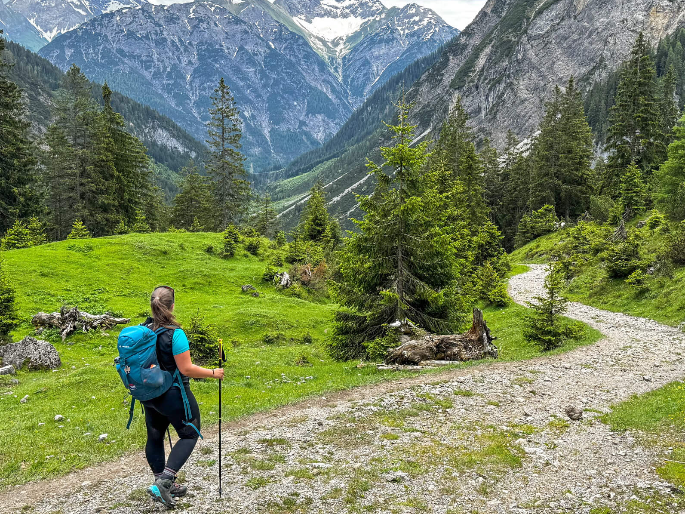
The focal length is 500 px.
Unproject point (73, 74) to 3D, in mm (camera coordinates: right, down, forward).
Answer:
(-33914, -23713, 65946)

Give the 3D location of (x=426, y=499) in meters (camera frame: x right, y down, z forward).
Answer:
(1.52, 4.14, 8.92)

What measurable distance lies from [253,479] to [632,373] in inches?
555

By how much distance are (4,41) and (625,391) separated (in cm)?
7035

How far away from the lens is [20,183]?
55532mm

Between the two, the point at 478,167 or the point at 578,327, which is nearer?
the point at 578,327

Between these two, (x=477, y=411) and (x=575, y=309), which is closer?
(x=477, y=411)

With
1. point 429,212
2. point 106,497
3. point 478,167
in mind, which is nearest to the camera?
point 106,497

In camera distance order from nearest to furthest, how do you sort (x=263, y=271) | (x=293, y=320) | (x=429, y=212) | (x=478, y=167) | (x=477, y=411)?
(x=477, y=411), (x=429, y=212), (x=293, y=320), (x=263, y=271), (x=478, y=167)

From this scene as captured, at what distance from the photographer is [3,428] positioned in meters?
13.3

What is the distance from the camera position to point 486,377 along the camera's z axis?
16747 millimetres

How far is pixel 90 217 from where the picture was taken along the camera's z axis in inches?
2261

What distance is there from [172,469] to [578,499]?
6.92m

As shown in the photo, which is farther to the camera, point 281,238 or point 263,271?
point 281,238

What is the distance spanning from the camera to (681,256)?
31639 mm

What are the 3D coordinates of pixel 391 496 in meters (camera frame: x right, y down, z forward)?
(0.92, 4.11, 9.04)

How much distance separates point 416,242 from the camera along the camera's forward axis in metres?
20.4

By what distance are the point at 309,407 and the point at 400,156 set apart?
1066 centimetres

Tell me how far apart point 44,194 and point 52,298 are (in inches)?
1740

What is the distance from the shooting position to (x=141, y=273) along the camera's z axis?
3838cm

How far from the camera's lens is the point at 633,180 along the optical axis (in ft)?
152

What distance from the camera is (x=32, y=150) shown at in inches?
2506

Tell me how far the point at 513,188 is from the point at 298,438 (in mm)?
70730
